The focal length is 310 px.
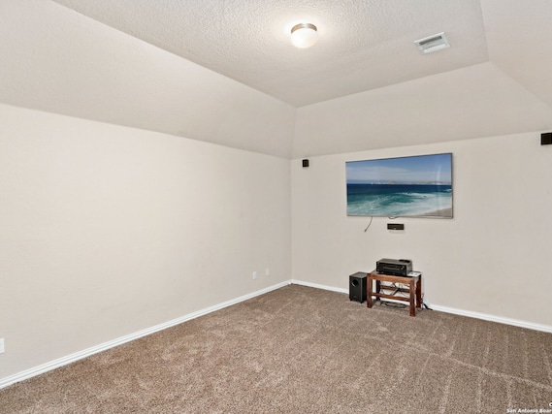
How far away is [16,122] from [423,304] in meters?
4.74

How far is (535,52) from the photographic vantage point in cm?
219

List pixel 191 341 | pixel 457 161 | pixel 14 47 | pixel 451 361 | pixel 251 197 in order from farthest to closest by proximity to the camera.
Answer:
pixel 251 197
pixel 457 161
pixel 191 341
pixel 451 361
pixel 14 47

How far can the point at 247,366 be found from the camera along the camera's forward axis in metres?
2.68

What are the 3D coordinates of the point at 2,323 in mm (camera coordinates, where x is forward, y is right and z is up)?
(2470, -2147, -914)

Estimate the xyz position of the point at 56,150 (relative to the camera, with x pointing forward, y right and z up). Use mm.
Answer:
(2735, -1909, 491)

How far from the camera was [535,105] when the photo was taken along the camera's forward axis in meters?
3.11

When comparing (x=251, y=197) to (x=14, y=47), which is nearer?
(x=14, y=47)

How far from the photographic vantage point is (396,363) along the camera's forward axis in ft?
8.85

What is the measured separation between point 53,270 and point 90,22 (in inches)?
80.1

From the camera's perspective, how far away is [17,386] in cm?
245

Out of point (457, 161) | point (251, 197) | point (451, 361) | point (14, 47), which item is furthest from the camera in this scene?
point (251, 197)

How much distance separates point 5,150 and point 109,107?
87cm

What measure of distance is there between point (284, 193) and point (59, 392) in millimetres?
3804

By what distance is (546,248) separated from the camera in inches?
131

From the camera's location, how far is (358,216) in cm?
472

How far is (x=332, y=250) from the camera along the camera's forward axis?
5.02 metres

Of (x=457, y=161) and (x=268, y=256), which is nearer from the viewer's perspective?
(x=457, y=161)

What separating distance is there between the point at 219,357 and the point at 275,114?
119 inches

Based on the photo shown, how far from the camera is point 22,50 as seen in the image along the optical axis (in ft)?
7.16

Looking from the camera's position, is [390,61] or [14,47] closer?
[14,47]

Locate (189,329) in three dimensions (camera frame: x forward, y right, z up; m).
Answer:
(3.51, -0.97, -1.37)

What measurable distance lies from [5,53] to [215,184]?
239 cm
